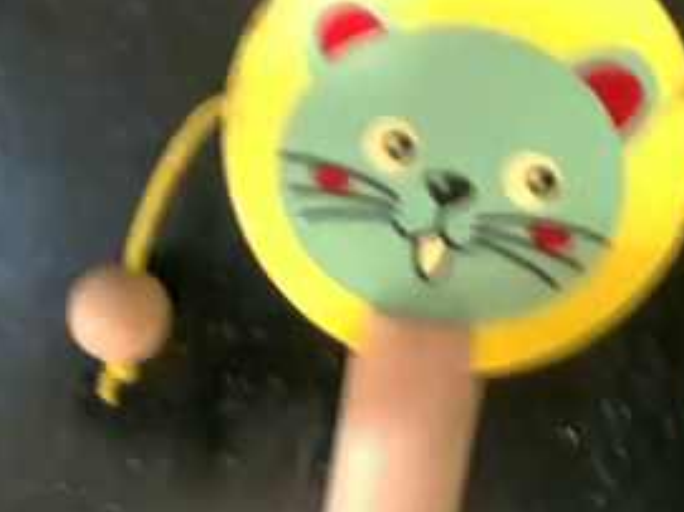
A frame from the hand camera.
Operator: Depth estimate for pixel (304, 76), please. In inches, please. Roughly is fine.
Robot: Around 3 in.
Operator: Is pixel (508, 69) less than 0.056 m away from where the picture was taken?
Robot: nope
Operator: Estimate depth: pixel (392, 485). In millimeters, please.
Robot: Depth: 90 mm.
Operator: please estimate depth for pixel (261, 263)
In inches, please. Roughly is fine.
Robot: 4 in.
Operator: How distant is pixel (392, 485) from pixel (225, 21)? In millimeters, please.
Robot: Looks like 56 mm.
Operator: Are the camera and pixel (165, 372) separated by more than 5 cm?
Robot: yep
